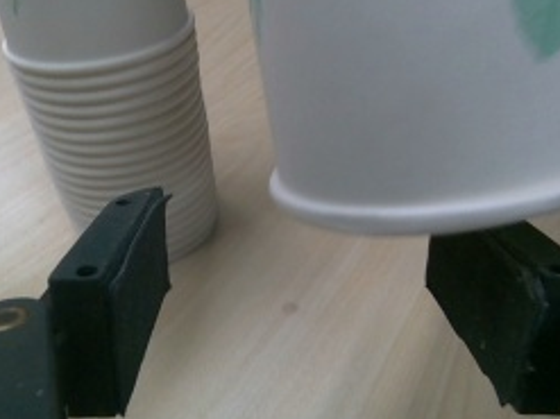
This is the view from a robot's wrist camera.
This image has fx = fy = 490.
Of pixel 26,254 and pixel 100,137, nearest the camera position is pixel 100,137.
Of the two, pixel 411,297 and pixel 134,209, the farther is pixel 411,297.
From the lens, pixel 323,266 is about 22.7cm away.
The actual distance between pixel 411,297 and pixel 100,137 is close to 14.2cm.
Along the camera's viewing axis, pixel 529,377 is 7.8cm out.
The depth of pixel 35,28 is 15.4cm.
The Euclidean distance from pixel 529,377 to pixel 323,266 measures 15.0cm.
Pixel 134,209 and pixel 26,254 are 17.6cm apart.
